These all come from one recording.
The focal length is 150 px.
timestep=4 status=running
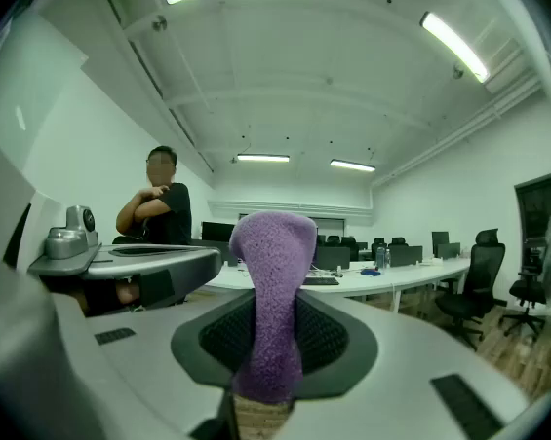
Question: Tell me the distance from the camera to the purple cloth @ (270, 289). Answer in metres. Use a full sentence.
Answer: The distance between the lens and the purple cloth @ (270, 289) is 0.10 meters.

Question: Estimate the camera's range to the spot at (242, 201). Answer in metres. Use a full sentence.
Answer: In this image, the depth of the spot at (242, 201) is roughly 4.35 meters.

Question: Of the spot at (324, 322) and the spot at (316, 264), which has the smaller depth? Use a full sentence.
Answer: Measured from the camera, the closer of the spot at (324, 322) and the spot at (316, 264) is the spot at (324, 322).

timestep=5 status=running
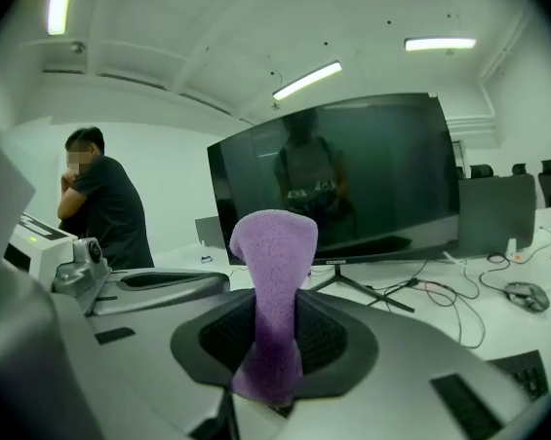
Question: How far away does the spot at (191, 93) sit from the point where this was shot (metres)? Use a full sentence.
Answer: The distance from the camera to the spot at (191, 93) is 2.11 meters.

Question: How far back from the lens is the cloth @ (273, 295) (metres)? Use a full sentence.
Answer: The range from the camera to the cloth @ (273, 295) is 0.10 meters.

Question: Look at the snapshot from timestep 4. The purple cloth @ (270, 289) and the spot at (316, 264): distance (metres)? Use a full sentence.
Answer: Going straight from the purple cloth @ (270, 289) to the spot at (316, 264) covers 1.51 meters.

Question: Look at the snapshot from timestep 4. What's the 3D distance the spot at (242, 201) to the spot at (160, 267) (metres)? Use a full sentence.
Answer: Measured point to point, the spot at (242, 201) and the spot at (160, 267) are 4.41 meters apart.

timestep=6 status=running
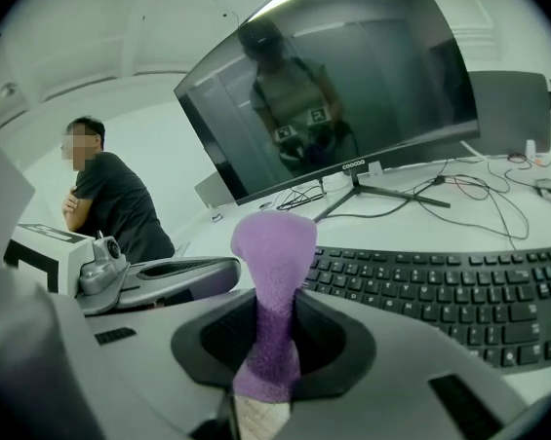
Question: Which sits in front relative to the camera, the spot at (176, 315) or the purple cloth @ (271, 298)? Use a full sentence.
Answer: Looking at the spot at (176, 315) and the purple cloth @ (271, 298), what sits nearer the lens is the spot at (176, 315).

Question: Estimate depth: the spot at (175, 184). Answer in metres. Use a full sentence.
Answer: The spot at (175, 184) lies at roughly 1.61 meters from the camera.

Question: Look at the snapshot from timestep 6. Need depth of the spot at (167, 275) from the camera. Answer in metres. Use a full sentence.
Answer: The camera sees the spot at (167, 275) at a depth of 0.10 meters.

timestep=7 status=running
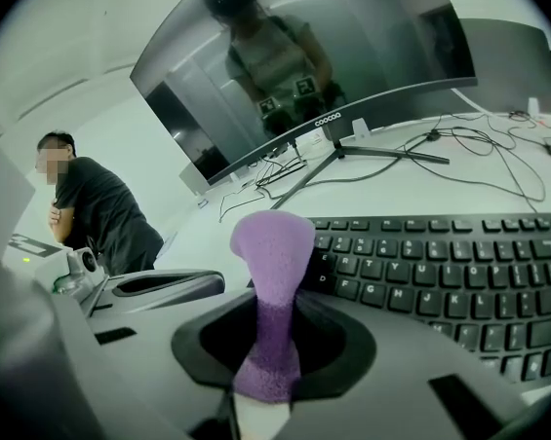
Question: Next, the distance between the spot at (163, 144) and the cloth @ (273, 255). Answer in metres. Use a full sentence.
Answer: In the real scene, the spot at (163, 144) and the cloth @ (273, 255) are separated by 1.95 meters, point to point.

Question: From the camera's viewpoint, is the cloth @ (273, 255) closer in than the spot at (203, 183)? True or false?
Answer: True

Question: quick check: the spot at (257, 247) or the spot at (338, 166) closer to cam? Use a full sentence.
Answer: Looking at the spot at (257, 247) and the spot at (338, 166), what sits nearer the lens is the spot at (257, 247).

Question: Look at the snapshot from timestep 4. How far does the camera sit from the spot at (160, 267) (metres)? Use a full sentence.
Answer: The distance from the camera to the spot at (160, 267) is 0.07 meters.

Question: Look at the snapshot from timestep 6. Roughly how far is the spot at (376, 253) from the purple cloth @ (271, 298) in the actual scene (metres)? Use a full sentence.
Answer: The estimated distance from the purple cloth @ (271, 298) to the spot at (376, 253) is 0.15 meters.

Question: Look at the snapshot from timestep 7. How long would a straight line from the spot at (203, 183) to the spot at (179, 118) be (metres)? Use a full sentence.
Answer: The segment joining the spot at (203, 183) and the spot at (179, 118) has a length of 0.83 meters.

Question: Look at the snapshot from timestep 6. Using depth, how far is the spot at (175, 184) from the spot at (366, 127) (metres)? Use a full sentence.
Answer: The real-world distance between the spot at (175, 184) and the spot at (366, 127) is approximately 2.02 meters.

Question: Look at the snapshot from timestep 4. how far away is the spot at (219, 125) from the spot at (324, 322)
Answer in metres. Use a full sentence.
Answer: The spot at (324, 322) and the spot at (219, 125) are 3.83 meters apart.

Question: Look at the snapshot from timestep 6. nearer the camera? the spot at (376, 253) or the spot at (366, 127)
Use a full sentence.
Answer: Out of the spot at (376, 253) and the spot at (366, 127), closest to the camera is the spot at (376, 253).

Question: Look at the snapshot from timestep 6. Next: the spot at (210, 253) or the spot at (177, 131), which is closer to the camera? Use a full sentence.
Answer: From the camera's viewpoint, the closer of the spot at (210, 253) and the spot at (177, 131) is the spot at (210, 253).

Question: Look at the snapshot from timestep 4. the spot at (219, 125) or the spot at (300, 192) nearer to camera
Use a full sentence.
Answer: Of the spot at (219, 125) and the spot at (300, 192), nearest the camera position is the spot at (219, 125).

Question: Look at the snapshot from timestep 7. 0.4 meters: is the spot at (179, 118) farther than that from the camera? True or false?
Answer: False

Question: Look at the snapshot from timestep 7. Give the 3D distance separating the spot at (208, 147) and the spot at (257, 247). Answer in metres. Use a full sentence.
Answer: distance from the spot at (208, 147) to the spot at (257, 247) is roughly 0.29 meters

